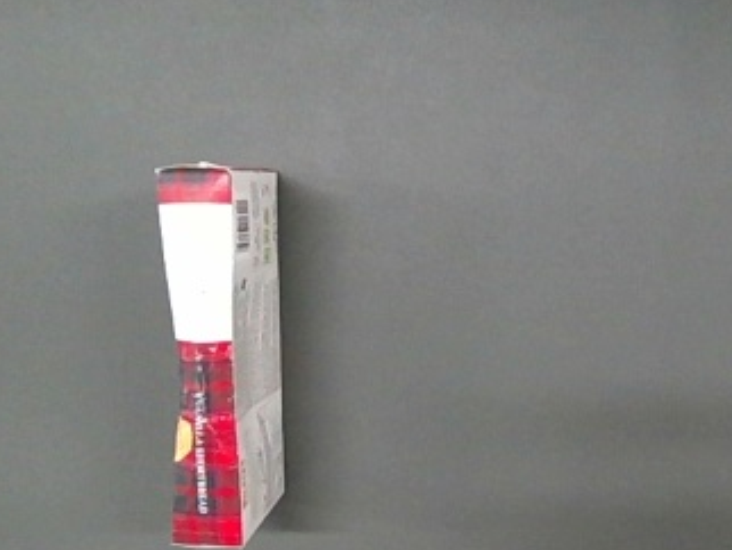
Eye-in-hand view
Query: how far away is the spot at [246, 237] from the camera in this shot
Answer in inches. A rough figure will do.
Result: About 19 inches
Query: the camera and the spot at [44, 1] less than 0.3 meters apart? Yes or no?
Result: No
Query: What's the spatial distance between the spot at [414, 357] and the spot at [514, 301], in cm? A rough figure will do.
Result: About 7 centimeters
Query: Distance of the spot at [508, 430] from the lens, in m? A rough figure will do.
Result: About 0.55 meters
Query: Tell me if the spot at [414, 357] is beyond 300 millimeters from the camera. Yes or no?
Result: Yes
